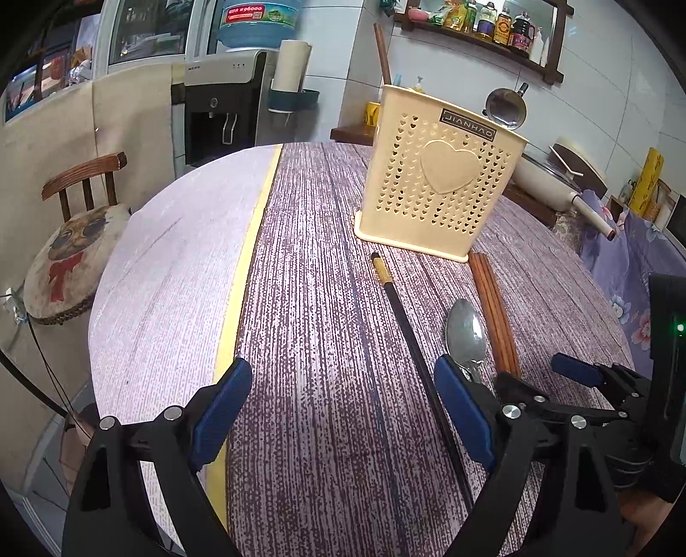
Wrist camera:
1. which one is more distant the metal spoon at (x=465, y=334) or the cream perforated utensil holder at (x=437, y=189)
cream perforated utensil holder
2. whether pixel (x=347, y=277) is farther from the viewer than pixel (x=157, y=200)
No.
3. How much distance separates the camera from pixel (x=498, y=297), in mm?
231
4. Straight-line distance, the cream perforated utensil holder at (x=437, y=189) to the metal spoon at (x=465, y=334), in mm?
132
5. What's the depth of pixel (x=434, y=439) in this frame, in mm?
130
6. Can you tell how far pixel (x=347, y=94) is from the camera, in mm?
732
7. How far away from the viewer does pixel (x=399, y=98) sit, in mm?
165
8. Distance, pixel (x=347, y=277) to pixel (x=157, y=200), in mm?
267
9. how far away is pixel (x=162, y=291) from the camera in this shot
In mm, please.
169
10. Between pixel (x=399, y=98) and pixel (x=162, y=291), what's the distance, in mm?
240
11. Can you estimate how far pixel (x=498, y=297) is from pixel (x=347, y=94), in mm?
854
